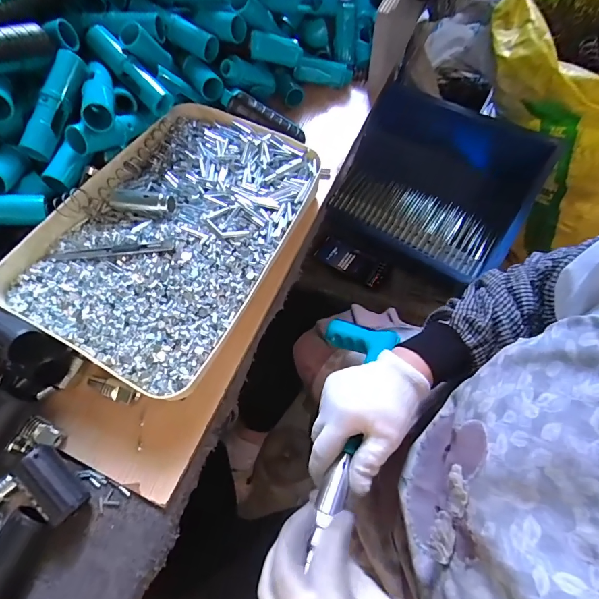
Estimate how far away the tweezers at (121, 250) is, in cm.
38.0
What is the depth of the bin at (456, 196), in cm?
66.6
